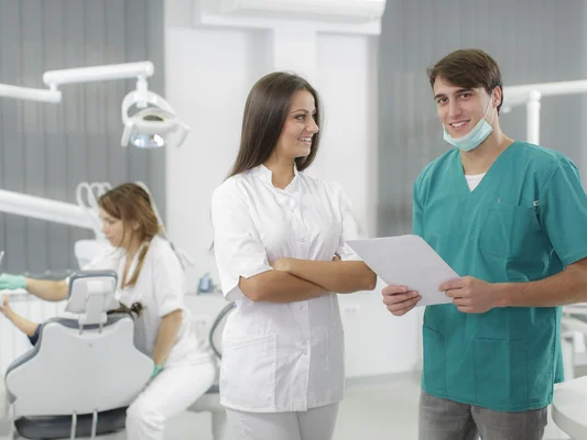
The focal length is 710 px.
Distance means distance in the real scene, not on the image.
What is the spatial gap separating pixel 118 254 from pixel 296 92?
1331 mm

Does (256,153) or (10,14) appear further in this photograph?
(10,14)

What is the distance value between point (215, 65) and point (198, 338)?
4.94 ft

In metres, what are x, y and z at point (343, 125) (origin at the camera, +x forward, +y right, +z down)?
(4.21, 0.29, -0.56)

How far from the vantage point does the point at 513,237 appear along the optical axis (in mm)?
1444

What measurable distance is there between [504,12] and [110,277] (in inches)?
132

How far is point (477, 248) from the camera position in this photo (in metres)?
1.48

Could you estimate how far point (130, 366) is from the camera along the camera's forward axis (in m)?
2.08

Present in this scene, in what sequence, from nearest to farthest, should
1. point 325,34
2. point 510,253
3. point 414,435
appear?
point 510,253, point 414,435, point 325,34

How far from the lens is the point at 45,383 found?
200 cm

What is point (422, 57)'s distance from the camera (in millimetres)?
4248

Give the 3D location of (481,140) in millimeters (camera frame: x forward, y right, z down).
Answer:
(1527, 406, -172)

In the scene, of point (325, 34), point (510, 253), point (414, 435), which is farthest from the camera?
point (325, 34)

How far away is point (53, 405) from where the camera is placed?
204cm

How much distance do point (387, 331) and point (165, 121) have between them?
2135 mm

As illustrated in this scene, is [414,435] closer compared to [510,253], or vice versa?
[510,253]

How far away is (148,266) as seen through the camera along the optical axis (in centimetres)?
255

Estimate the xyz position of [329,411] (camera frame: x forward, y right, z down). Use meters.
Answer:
(1.59, 0.08, 0.43)

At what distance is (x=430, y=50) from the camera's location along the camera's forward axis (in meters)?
4.25

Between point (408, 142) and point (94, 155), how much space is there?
1820 millimetres

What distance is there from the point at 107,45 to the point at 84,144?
0.53m

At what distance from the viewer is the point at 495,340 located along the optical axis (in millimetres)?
1473

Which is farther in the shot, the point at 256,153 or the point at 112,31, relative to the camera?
the point at 112,31
